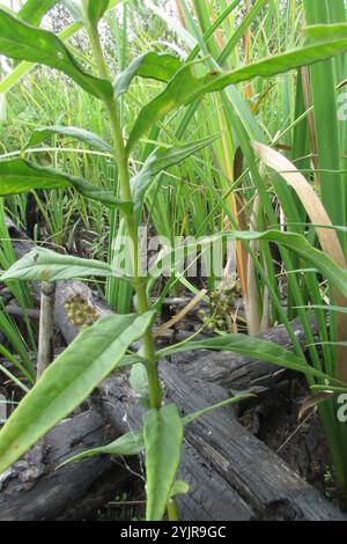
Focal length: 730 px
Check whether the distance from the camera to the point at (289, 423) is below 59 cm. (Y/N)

N

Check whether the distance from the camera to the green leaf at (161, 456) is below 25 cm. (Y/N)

N

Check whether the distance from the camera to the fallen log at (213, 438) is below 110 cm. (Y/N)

Y

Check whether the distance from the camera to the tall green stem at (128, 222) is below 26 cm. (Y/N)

N

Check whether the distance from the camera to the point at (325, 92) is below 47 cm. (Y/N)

N

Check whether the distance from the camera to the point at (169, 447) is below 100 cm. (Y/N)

Y

